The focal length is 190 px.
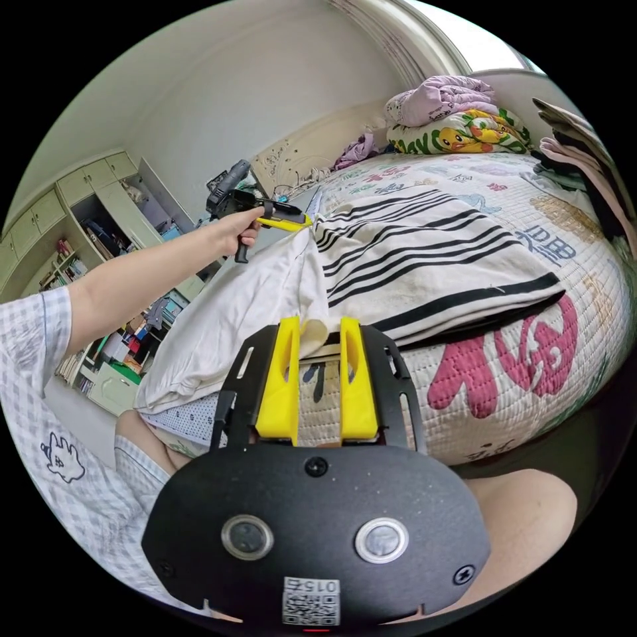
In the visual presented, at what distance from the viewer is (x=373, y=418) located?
63mm

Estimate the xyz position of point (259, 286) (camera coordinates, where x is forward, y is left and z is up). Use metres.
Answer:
(0.410, 0.137, 0.086)

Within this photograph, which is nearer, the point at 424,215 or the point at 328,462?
the point at 328,462

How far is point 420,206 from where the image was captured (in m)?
0.299

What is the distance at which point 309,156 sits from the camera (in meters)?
1.829

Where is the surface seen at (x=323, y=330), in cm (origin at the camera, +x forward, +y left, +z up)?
(20.0, -0.5, -0.7)

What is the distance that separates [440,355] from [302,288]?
0.219 metres

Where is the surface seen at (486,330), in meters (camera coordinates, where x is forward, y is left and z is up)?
(0.138, -0.162, -0.007)

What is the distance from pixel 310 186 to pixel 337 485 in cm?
230.3

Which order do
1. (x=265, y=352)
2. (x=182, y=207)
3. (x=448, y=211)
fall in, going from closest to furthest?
(x=265, y=352) → (x=448, y=211) → (x=182, y=207)

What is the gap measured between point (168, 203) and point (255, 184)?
1.684 meters

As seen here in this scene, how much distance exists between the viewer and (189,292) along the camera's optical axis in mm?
2645

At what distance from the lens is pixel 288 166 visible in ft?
6.334

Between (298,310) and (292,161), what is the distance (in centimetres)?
266.5

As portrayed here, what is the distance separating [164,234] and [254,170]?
188.5cm

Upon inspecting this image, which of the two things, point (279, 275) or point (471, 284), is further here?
point (279, 275)

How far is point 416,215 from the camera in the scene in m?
0.287

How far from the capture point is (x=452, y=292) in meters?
0.157

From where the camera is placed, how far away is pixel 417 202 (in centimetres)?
31.6

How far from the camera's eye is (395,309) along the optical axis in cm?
18.8

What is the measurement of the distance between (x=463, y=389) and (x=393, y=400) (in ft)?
0.372

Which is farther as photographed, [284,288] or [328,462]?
[284,288]

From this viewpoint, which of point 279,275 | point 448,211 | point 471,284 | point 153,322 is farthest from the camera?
point 153,322
